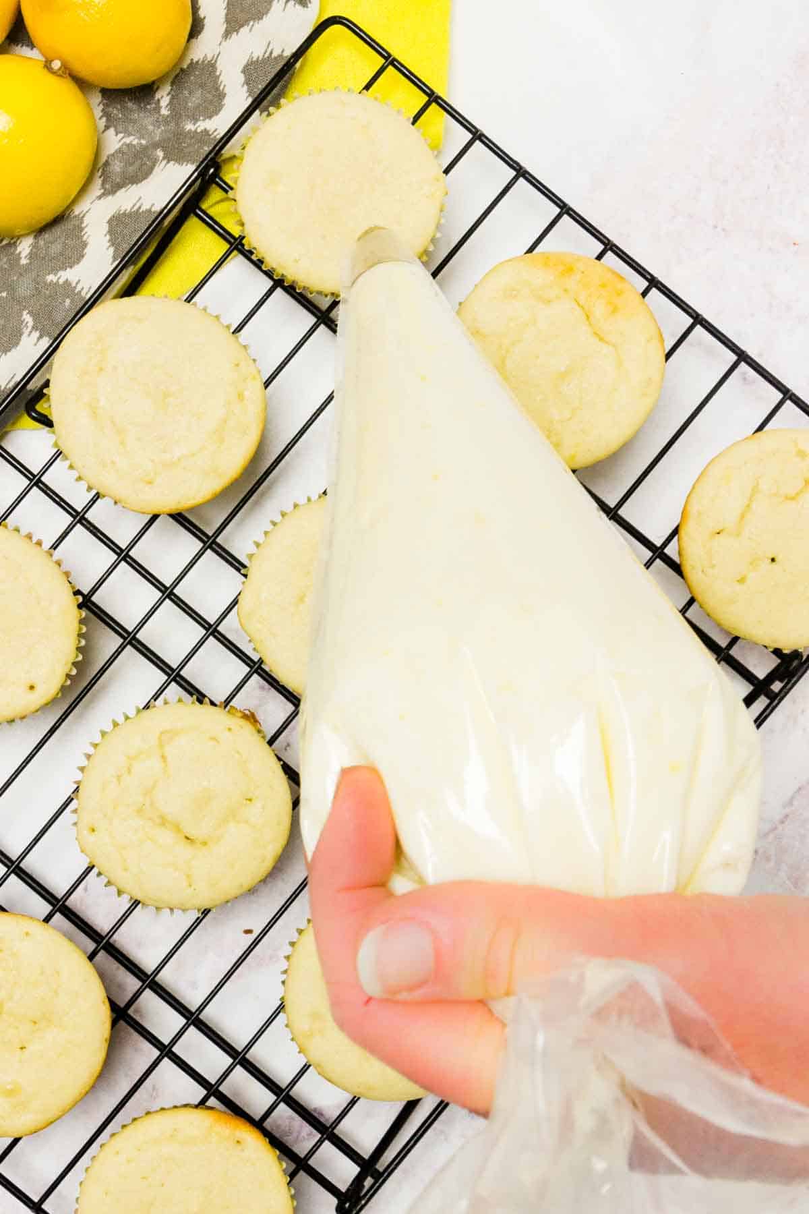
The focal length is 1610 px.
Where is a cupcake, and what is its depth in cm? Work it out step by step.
Location: (183, 806)
Opposite edges: (77, 825), (288, 787)
Span in pixels = √((288 − 77)² + (825 − 787)²) = 214 px
Physical span ≈ 6.7 cm
Distance = focal length × physical span / span in pixels = 1610 × 6.7 / 214 = 50.4 cm
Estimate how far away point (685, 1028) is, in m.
0.311
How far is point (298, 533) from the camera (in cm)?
51.0
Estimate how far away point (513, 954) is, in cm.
31.8
